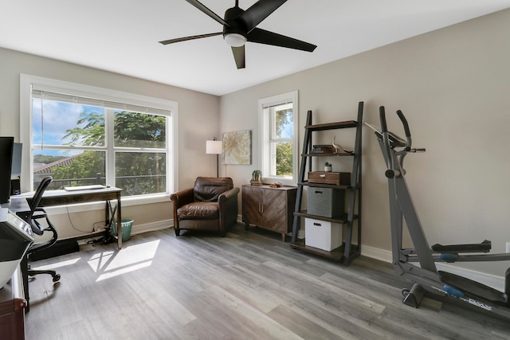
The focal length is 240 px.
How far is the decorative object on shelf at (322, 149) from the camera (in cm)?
302.9
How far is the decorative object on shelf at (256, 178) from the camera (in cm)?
404.7
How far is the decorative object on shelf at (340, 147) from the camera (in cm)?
310.4
